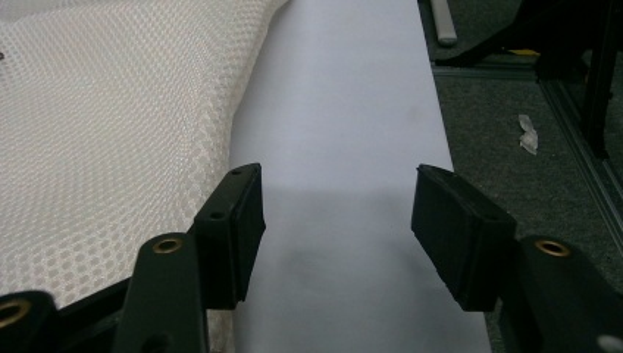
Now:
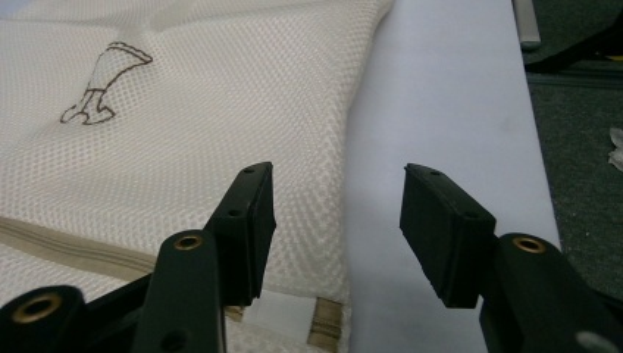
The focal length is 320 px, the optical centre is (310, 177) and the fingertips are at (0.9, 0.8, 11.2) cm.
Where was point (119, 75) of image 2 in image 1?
out of view
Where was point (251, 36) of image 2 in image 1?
[126, 24]
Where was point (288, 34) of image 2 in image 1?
[168, 22]
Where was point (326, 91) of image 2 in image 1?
[202, 86]
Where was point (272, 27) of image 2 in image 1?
[150, 13]
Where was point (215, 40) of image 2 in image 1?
[82, 31]
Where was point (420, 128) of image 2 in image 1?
[325, 122]
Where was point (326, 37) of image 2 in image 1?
[209, 23]
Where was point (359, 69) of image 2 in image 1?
[246, 60]
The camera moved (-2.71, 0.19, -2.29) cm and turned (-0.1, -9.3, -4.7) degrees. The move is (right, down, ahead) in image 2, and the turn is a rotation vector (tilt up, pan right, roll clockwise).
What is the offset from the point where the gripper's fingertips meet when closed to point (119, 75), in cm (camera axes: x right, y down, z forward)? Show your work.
In image 1: out of view, so can't triangulate
Depth: about 22.5 cm
Right of the camera = (x - centre x) * depth / focal length = (119 - 310) * 22.5 / 320 = -13.4 cm
Down from the camera = (y - centre y) * depth / focal length = (75 - 177) * 22.5 / 320 = -7.2 cm
From the fingertips = (right, down, depth) - fingertips = (-13.4, -7.2, 22.5) - (0.9, 0.8, 11.2) = (-14.3, -8.0, 11.3) cm
Between the fingers? no
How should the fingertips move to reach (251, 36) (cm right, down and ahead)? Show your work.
In image 1: (126, 24)
Lens distortion: small
Corrected for the turn = (126, 24) rotated by (0.1, 9.3, 4.7) degrees = (201, 23)
Parallax in x = 201 - 251 = -50 px
Pixels from centre = 201 - 310 = -109 px
Depth = (focal length * move right - pixels from centre * move ahead) / parallax = (320 * (-2.71) - (-109) * (-2.29)) / (-50) = (-867.2 - 249.61) / (-50) = -1116.81 / (-50) = 22.3 cm
Right of the camera = (x - centre x) * depth / focal length = (251 - 310) * 22.3 / 320 = -4.1 cm
Down from the camera = (y - centre y) * depth / focal length = (36 - 177) * 22.3 / 320 = -9.8 cm
From the fingertips = (right, down, depth) - fingertips = (-4.1, -9.8, 22.3) - (0.9, 0.8, 11.2) = (-5.0, -10.6, 11.1) cm
Between the fingers? no
